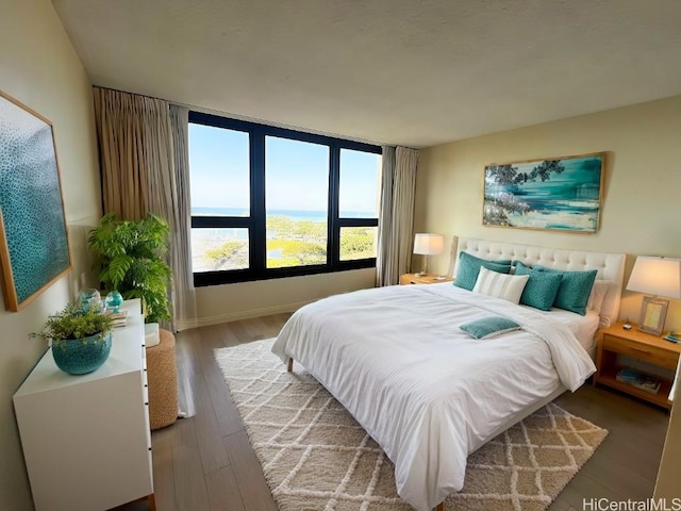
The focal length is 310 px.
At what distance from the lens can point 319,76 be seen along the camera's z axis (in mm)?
2371

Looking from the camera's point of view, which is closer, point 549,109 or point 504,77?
point 504,77

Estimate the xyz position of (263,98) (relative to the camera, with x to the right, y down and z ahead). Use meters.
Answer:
(-0.73, -1.48, 2.88)

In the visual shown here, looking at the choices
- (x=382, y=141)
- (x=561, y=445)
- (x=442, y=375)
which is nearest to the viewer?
(x=442, y=375)

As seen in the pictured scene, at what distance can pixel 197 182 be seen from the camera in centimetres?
360

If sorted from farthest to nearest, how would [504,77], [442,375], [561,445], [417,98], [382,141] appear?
[382,141], [417,98], [504,77], [561,445], [442,375]

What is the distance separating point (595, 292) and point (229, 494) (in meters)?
3.33

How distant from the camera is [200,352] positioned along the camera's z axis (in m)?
3.10

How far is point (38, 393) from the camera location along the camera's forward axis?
1140mm

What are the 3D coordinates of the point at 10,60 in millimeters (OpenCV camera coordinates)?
(-1284, -759, 1186)

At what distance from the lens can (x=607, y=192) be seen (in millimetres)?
2926

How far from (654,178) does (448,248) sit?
2.28 metres

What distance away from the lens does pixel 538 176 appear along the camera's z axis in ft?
11.1

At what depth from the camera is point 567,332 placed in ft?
7.61

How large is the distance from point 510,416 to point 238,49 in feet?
9.41

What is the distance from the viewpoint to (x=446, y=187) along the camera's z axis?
179 inches

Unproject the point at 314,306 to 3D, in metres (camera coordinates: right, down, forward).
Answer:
(-0.23, 0.44, 2.65)

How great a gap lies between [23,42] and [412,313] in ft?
8.88

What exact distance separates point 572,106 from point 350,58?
2.24m

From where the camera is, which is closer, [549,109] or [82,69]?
[82,69]

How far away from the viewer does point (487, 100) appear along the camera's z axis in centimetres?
276

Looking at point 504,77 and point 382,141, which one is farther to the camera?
point 382,141

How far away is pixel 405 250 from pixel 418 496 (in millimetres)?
4012
